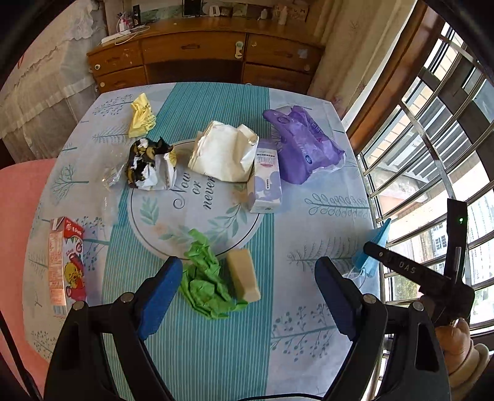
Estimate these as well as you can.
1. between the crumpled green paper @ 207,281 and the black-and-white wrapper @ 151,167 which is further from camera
the black-and-white wrapper
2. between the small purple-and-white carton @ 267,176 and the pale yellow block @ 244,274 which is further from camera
the small purple-and-white carton
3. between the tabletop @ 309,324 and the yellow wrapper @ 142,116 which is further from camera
the yellow wrapper
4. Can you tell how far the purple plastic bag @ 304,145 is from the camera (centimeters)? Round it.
24 cm
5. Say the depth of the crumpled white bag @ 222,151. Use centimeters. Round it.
24 cm
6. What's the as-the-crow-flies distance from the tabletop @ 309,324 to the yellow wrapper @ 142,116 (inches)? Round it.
16 in
